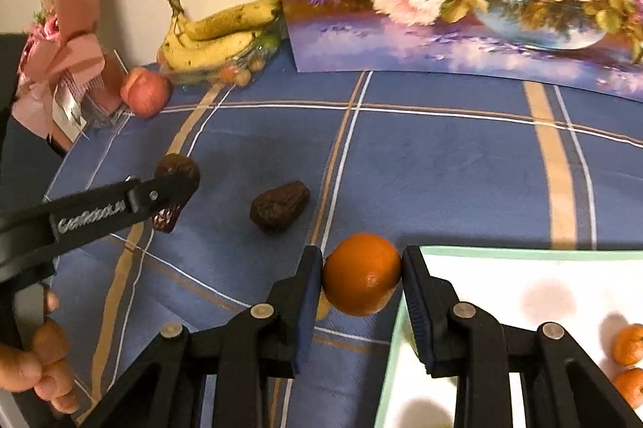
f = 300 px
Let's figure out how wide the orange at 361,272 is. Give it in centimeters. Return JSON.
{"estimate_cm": 2.7}
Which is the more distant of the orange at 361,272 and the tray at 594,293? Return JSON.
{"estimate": "tray"}
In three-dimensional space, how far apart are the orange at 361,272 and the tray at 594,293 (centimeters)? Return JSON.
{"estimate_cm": 21.4}
